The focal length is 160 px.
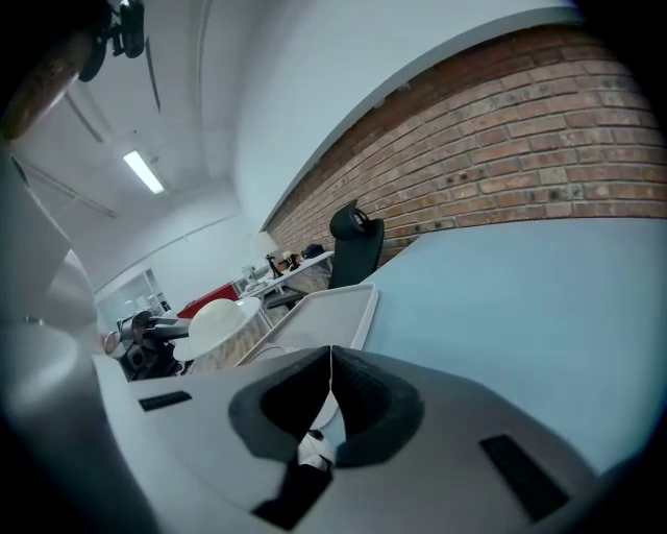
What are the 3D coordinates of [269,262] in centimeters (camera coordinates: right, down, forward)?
(-48.2, -5.6, 117.2)

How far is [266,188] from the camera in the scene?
169.3 centimetres

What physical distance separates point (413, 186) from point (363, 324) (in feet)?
2.363

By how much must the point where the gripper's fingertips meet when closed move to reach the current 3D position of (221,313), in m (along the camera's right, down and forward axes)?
(-0.159, 0.013, 0.098)

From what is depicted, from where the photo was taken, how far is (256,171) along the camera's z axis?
168.5cm

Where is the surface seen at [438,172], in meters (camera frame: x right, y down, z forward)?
(0.455, -0.414, 0.534)

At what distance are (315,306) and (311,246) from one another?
1077 millimetres

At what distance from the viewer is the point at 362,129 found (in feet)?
2.226

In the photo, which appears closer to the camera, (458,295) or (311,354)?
(311,354)

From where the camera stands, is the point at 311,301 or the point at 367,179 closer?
the point at 311,301

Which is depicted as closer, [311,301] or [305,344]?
[305,344]

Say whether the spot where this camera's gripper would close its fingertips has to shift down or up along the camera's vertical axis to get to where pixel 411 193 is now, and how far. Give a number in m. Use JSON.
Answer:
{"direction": "up", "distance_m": 0.425}

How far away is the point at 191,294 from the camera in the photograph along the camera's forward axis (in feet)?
9.127

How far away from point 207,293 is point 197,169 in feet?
8.736

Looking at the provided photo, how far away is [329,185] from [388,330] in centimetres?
111.4

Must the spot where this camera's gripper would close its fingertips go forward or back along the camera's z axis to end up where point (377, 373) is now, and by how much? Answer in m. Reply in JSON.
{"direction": "back", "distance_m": 0.038}

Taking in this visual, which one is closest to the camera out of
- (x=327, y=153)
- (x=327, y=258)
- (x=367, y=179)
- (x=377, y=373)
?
(x=377, y=373)

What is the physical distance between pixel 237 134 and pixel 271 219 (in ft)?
4.712

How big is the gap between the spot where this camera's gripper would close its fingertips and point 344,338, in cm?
16.4

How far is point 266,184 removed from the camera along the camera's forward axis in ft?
5.325

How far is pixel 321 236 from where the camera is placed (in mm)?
1499

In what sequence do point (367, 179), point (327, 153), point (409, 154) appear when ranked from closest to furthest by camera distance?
point (409, 154) → point (367, 179) → point (327, 153)

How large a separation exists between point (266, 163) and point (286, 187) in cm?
45.6

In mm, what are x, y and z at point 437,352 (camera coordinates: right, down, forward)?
(137, 107, 168)

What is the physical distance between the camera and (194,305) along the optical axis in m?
2.461

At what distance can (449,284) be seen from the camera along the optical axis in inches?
11.11

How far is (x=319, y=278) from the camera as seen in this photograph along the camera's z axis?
196.9cm
